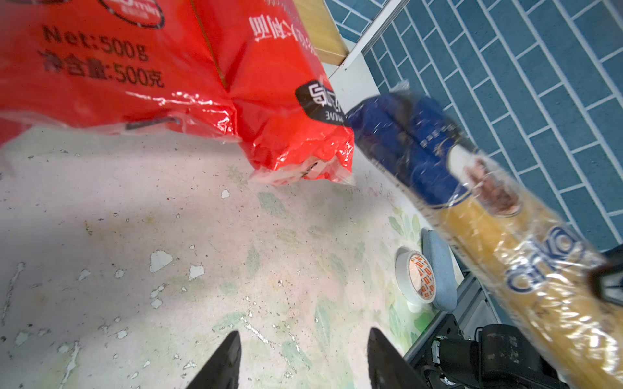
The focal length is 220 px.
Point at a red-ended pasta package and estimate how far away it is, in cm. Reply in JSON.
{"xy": [280, 111], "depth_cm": 11.2}
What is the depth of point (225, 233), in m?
0.258
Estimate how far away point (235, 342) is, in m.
0.085
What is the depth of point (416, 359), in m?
0.361
